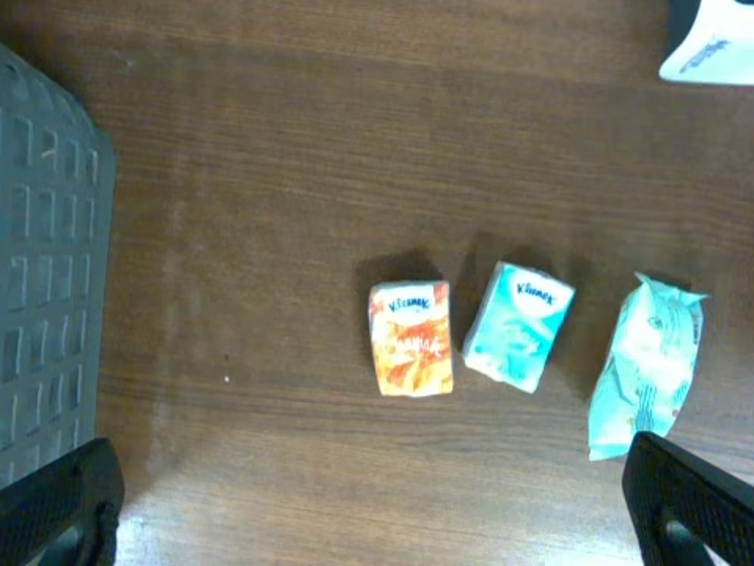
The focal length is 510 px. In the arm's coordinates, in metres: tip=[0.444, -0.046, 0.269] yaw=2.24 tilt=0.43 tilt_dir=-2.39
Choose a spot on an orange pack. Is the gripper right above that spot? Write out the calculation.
Orange pack: at (409, 305)
Going straight down, the gripper lands at: (390, 325)
Offset right in the picture ≈ 0.013 m
Offset up in the picture ≈ 0.013 m
Picture right, in the arm's axes = (cos(yaw), sin(yaw)) = (cos(2.24), sin(2.24)) = (-0.620, 0.784)
Picture up, in the arm's axes = (-sin(yaw), cos(yaw)) = (-0.784, -0.620)
Move = offset right · picture right + offset up · picture up = 0.013 · (-0.620, 0.784) + 0.013 · (-0.784, -0.620) = (-0.018, 0.002) m
New position = tip + move = (0.444, -0.046) + (-0.018, 0.002) = (0.426, -0.044) m
Distance to move = √((-0.018)² + 0.002²) = 0.018 m
Lined up (within 0.02 m)? 0.018 < 0.02, so yes
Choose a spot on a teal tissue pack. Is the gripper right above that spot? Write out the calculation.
Teal tissue pack: at (527, 301)
Going straight down, the gripper lands at: (390, 325)
Offset right in the picture ≈ 0.091 m
Offset up in the picture ≈ 0.016 m
Picture right, in the arm's axes = (cos(yaw), sin(yaw)) = (cos(2.24), sin(2.24)) = (-0.620, 0.784)
Picture up, in the arm's axes = (-sin(yaw), cos(yaw)) = (-0.784, -0.620)
Move = offset right · picture right + offset up · picture up = 0.091 · (-0.620, 0.784) + 0.016 · (-0.784, -0.620) = (-0.069, 0.061) m
New position = tip + move = (0.444, -0.046) + (-0.069, 0.061) = (0.375, 0.015) m
Distance to move = √((-0.069)² + 0.061²) = 0.092 m
Lined up (within 0.02 m)? 0.092 ≥ 0.02, so no
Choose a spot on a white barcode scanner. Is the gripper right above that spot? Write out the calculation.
White barcode scanner: at (743, 41)
Going straight down, the gripper lands at: (390, 325)
Offset right in the picture ≈ 0.210 m
Offset up in the picture ≈ 0.174 m
Picture right, in the arm's axes = (cos(yaw), sin(yaw)) = (cos(2.24), sin(2.24)) = (-0.620, 0.784)
Picture up, in the arm's axes = (-sin(yaw), cos(yaw)) = (-0.784, -0.620)
Move = offset right · picture right + offset up · picture up = 0.210 · (-0.620, 0.784) + 0.174 · (-0.784, -0.620) = (-0.267, 0.057) m
New position = tip + move = (0.444, -0.046) + (-0.267, 0.057) = (0.177, 0.011) m
Distance to move = √((-0.267)² + 0.057²) = 0.273 m
Lined up (within 0.02 m)? 0.273 ≥ 0.02, so no
